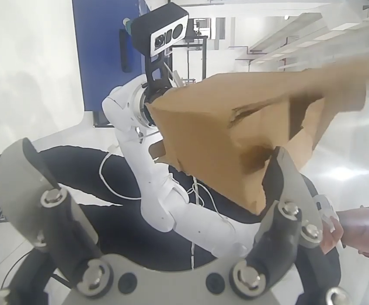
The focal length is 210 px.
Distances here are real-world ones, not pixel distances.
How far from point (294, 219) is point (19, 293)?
102 millimetres

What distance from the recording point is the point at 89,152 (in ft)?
2.991

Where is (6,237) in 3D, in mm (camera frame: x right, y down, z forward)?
(-977, 470, 1077)

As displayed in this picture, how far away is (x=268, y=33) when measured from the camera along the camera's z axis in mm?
6795

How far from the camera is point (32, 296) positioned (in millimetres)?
71

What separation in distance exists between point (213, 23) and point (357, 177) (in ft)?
19.231

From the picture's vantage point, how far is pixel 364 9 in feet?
14.912

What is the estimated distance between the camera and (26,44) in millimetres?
377

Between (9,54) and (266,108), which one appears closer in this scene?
(266,108)

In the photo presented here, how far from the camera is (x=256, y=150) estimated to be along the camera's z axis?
0.418 feet

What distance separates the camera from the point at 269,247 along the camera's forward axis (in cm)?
7.2

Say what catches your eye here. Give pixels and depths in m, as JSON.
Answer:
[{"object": "carton", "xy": [235, 126], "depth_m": 0.117}]

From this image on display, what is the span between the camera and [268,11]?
5300 mm

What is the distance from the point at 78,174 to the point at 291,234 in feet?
3.055

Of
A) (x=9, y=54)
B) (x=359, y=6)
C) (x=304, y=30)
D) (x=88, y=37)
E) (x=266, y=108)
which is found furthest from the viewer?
(x=304, y=30)

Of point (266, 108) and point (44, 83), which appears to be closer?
point (266, 108)

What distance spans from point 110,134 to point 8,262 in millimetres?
1512

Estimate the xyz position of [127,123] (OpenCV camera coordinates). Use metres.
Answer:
(-0.097, -0.050, 0.350)
